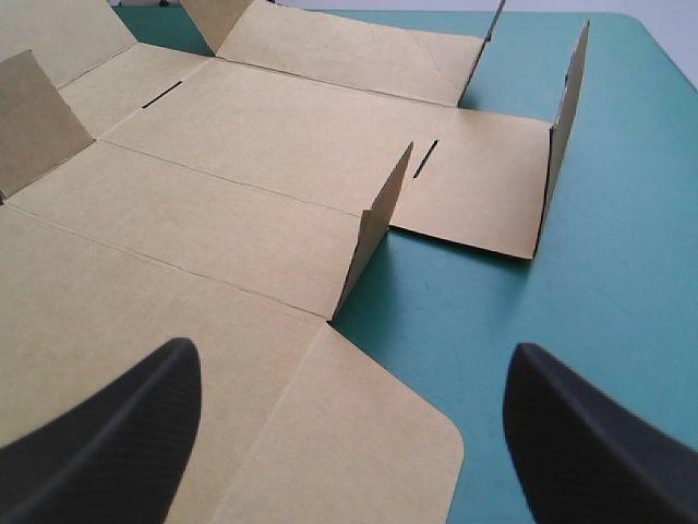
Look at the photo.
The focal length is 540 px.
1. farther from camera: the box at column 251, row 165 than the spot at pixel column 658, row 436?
yes
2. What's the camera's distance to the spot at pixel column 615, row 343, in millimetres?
approximately 322 mm
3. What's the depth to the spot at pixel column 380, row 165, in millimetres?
approximately 449 mm
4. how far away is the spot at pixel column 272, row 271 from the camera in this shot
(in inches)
approximately 14.4 in
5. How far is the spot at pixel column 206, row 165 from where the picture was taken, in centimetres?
approximately 45.3 cm
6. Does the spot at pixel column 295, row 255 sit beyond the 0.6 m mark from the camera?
no
